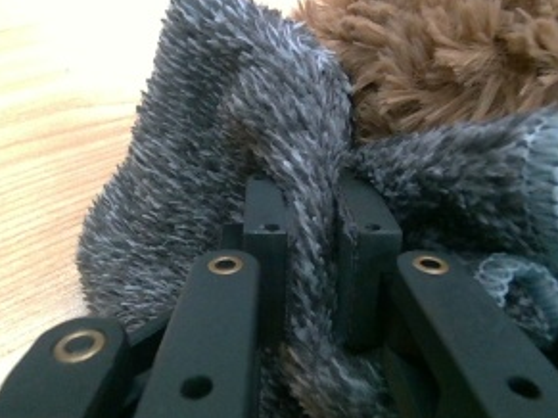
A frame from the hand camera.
### What distance is the point at (279, 6) from the camera at?
About 25 cm.

### Please compare the point at (313, 371) and the point at (516, 382) and say which is nearer to the camera.
The point at (516, 382).

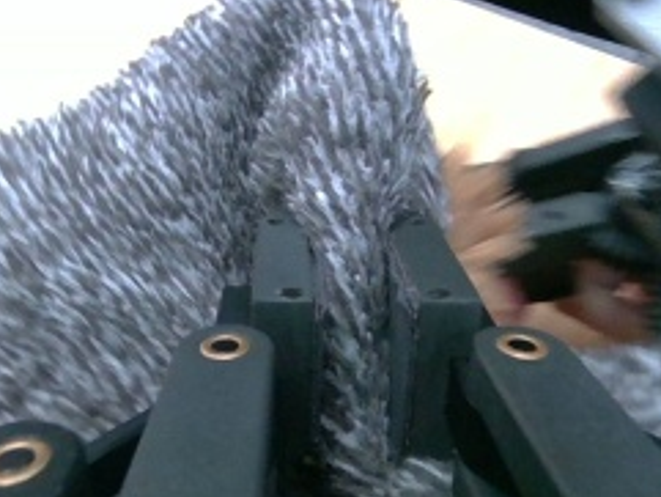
### What distance is the point at (486, 429) from the camera at?
About 8 cm.

### Please compare the point at (434, 300) and the point at (558, 163) and say which is nearer to the camera.
The point at (434, 300).

